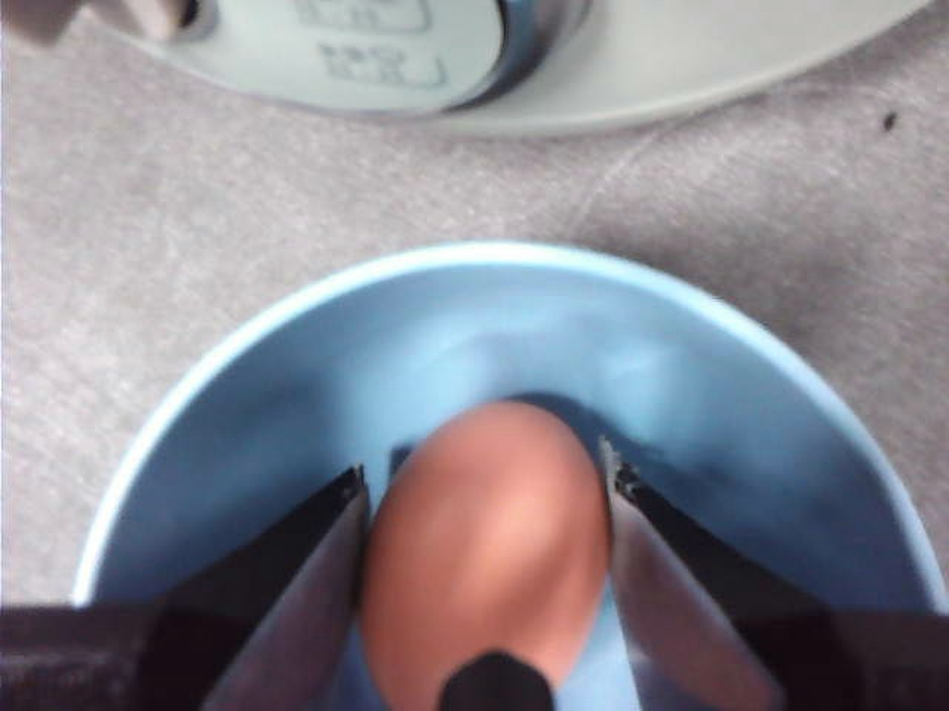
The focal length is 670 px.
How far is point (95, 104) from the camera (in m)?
0.174
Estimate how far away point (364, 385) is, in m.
0.127
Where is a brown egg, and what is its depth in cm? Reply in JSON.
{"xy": [490, 551], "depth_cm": 10.5}
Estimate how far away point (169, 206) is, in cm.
16.8
